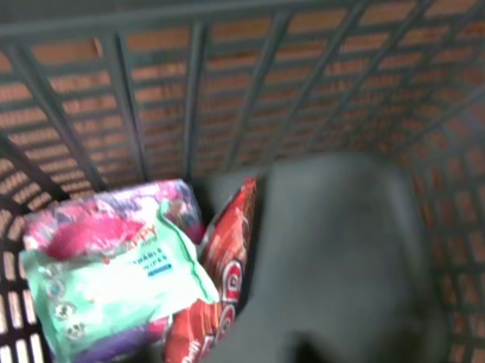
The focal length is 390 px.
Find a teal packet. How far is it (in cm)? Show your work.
Pixel: (103, 294)
Opposite edges: (37, 313), (193, 243)
Size in pixels = sqrt((193 - 37)^2 + (313 - 243)^2) = 171 px
Physical size: about 11.3 cm
Distance = focal length * physical size / size in pixels = 390 * 11.3 / 171 = 25.8 cm
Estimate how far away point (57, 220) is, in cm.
28.3
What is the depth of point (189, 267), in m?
0.267
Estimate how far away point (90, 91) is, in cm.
18.3
